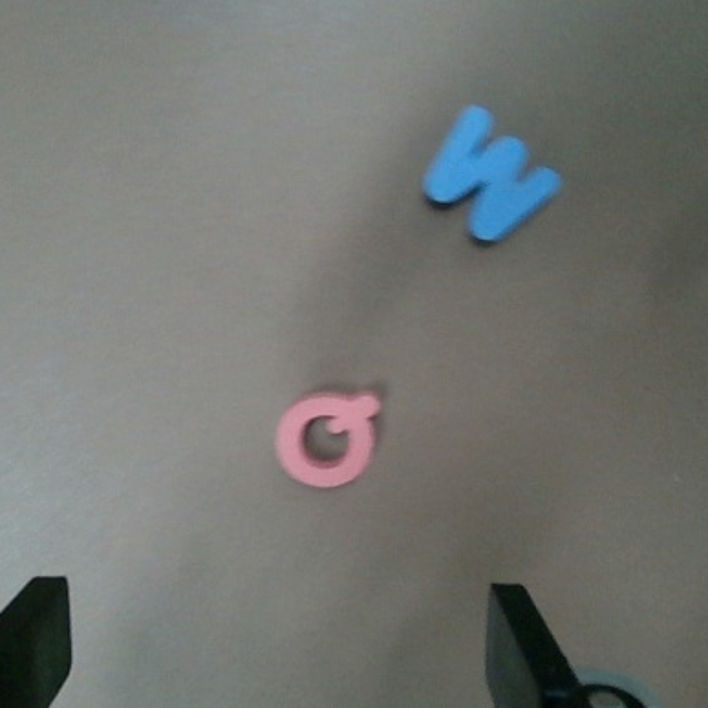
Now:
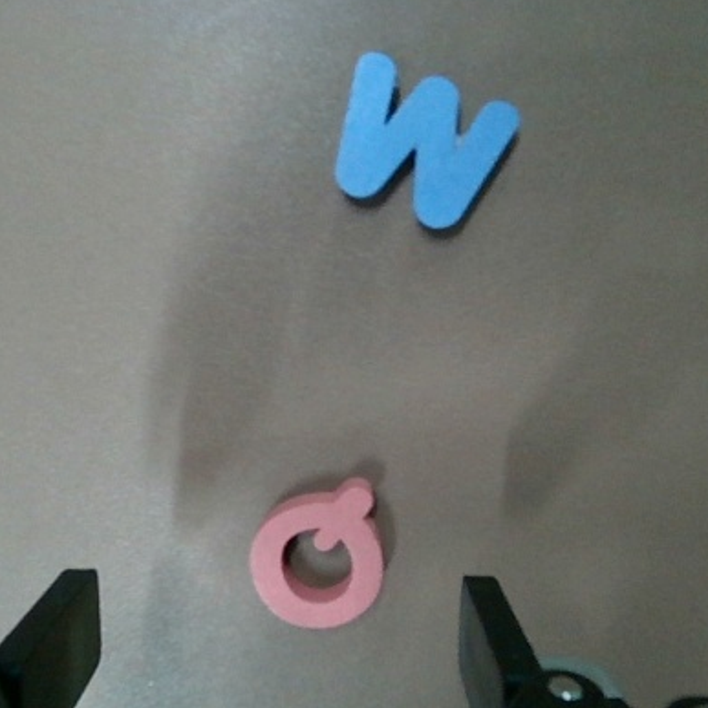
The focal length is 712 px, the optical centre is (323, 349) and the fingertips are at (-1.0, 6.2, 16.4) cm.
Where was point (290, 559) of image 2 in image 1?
[307, 432]
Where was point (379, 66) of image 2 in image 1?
[479, 118]
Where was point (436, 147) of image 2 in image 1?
[497, 184]
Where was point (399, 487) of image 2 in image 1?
[399, 405]
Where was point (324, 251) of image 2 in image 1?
[396, 232]
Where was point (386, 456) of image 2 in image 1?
[396, 381]
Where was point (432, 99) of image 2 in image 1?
[505, 152]
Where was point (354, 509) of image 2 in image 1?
[362, 410]
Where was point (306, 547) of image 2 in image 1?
[320, 428]
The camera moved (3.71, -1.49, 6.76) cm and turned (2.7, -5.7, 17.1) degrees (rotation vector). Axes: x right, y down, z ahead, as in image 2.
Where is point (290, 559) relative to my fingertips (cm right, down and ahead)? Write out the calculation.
In image 1: (307, 432)
Lens distortion: small
Corrected for the turn = (307, 432) rotated by (-2.7, 5.7, -17.1) degrees = (407, 457)
Disparity in x = 407 − 290 = 117 px
Pixels from centre = 407 − 323 = 84 px
Depth = (focal length × move right − pixels from centre × move ahead) ÷ disparity = (712 × 3.71 − 84 × 6.76) ÷ 117 = (2641.52 − 567.84) ÷ 117 = 2073.68 ÷ 117 = 17.7 cm
Right of the camera = (x − centre x) × depth ÷ focal length = (290 − 323) × 17.7 ÷ 712 = -0.8 cm
Down from the camera = (y − centre y) × depth ÷ focal length = (559 − 349) × 17.7 ÷ 712 = 5.2 cm
Offset = (right, down, depth) − fingertips = (-0.8, 5.2, 17.7) − (-1.0, 6.2, 16.4) = (0.2, -1.0, 1.3) cm
If I closed now, would that point be between the fingertips? maybe
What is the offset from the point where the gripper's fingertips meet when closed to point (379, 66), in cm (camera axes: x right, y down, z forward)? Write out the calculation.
In image 1: (479, 118)
Lens distortion: small
Corrected for the turn = (479, 118) rotated by (-2.7, 5.7, -17.1) degrees = (480, 103)
Disparity in x = 480 − 379 = 101 px
Pixels from centre = 480 − 323 = 157 px
Depth = (focal length × move right − pixels from centre × move ahead) ÷ disparity = (712 × 3.71 − 157 × 6.76) ÷ 101 = (2641.52 − 1061.32) ÷ 101 = 1580.2 ÷ 101 = 15.6 cm
Right of the camera = (x − centre x) × depth ÷ focal length = (379 − 323) × 15.6 ÷ 712 = 1.2 cm
Down from the camera = (y − centre y) × depth ÷ focal length = (66 − 349) × 15.6 ÷ 712 = -6.2 cm
Offset = (right, down, depth) − fingertips = (1.2, -6.2, 15.6) − (-1.0, 6.2, 16.4) = (2.2, -12.4, -0.8) cm
If I closed now, would that point be between the fingertips? no
